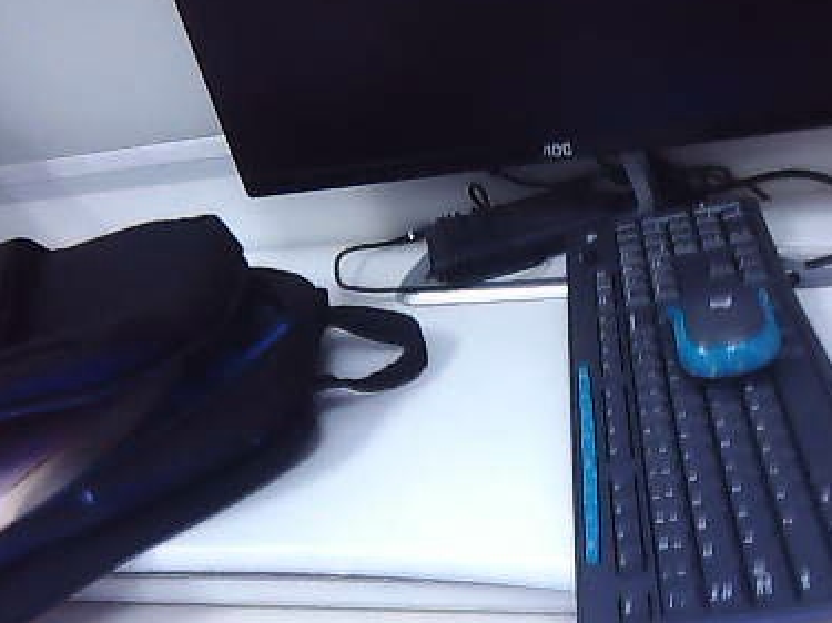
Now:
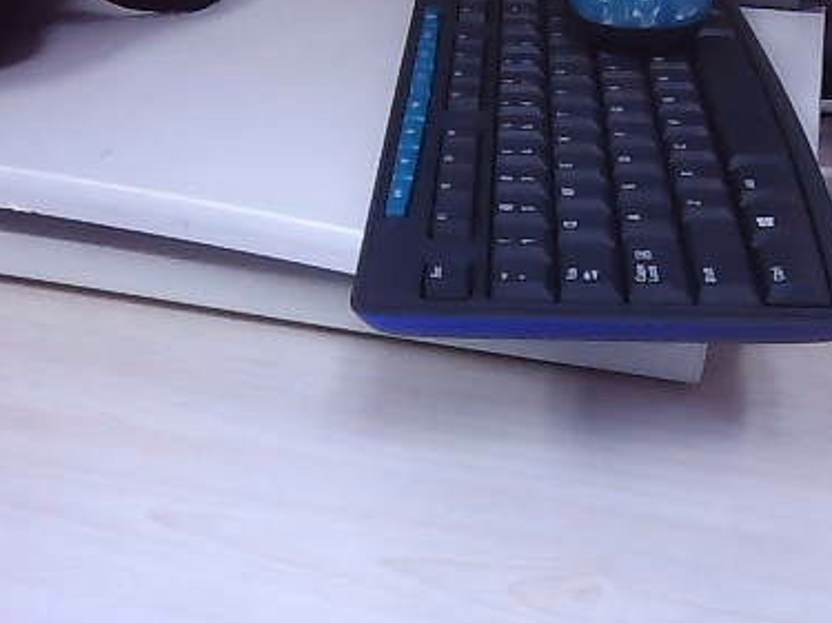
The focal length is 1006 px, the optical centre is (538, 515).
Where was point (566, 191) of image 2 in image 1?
[701, 525]
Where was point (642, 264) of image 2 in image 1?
[759, 580]
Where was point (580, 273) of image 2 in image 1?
[720, 592]
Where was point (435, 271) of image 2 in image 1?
[627, 606]
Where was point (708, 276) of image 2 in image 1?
[805, 582]
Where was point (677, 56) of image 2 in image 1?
[764, 382]
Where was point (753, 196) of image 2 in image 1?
[829, 508]
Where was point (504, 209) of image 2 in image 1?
[662, 548]
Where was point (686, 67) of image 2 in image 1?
[771, 392]
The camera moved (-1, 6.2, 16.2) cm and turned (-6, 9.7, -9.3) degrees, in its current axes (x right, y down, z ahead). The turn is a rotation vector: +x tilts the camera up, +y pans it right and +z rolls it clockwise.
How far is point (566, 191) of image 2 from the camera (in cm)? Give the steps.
Same point in image 1: (701, 525)
Lens distortion: small
Corrected for the turn = (701, 525) rotated by (6, -9.7, 9.3) degrees = (535, 432)
Parallax in y = 432 − 191 = 241 px
Pixels from centre = 432 − 515 = -83 px
Depth = (focal length × move down − pixels from centre × move ahead) / parallax = (1006 × 6.2 − (-83) × 16.2) / 241 = (6237.2 − (-1344.6)) / 241 = 7581.8 / 241 = 31.5 cm
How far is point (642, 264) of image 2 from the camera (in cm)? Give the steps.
Same point in image 1: (759, 580)
Lens distortion: small
Corrected for the turn = (759, 580) rotated by (6, -9.7, 9.3) degrees = (581, 495)
Parallax in y = 495 − 264 = 231 px
Pixels from centre = 495 − 515 = -20 px
Depth = (focal length × move down − pixels from centre × move ahead) / parallax = (1006 × 6.2 − (-20) × 16.2) / 231 = (6237.2 − (-324)) / 231 = 6561.2 / 231 = 28.4 cm
